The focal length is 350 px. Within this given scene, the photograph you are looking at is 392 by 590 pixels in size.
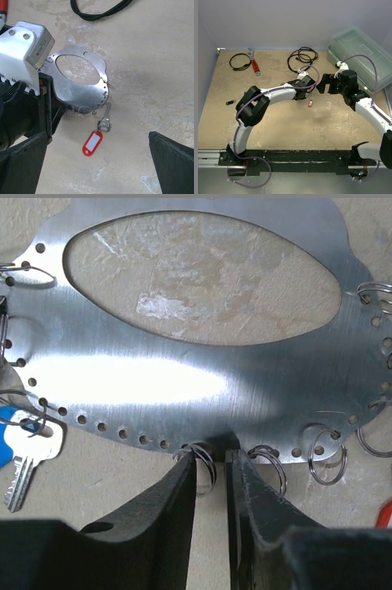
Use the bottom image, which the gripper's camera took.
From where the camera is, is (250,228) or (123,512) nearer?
(123,512)

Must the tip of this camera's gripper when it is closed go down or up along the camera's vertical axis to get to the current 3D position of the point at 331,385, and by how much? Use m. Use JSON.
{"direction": "up", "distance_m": 0.029}

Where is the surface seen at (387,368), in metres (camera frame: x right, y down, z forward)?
(0.079, -0.010, 0.137)

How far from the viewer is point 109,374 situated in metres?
0.159

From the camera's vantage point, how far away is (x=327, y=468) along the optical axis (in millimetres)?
148

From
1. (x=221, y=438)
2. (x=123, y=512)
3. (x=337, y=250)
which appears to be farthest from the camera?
(x=221, y=438)

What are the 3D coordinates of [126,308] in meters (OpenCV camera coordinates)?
(-0.029, -0.036, 0.154)

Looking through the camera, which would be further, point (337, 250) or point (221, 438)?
point (221, 438)

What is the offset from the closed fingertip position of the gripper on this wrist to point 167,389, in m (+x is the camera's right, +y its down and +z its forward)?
(-0.021, -0.027, 0.008)

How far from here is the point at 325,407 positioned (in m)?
0.144

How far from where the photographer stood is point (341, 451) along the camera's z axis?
5.76 inches

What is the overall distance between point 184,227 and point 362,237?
71mm

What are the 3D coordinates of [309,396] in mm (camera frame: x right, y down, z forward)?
(48, 1, 144)

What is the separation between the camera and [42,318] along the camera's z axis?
160 millimetres

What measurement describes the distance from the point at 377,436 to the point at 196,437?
0.258ft

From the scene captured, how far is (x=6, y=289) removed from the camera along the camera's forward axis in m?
0.161

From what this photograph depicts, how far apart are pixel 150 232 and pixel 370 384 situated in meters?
0.110

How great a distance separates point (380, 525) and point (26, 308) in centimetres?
18.2

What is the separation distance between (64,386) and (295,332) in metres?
0.104

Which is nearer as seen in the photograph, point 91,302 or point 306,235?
point 306,235

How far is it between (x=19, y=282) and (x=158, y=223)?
66mm

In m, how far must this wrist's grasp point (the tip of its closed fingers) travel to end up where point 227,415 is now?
0.018

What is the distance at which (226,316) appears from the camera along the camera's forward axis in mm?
146

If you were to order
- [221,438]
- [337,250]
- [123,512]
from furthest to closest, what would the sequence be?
[221,438] > [337,250] > [123,512]

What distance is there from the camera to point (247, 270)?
0.141 metres

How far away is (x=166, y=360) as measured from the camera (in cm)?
15.4

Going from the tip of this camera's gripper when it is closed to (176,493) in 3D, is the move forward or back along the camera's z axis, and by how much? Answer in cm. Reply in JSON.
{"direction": "back", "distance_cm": 5.2}
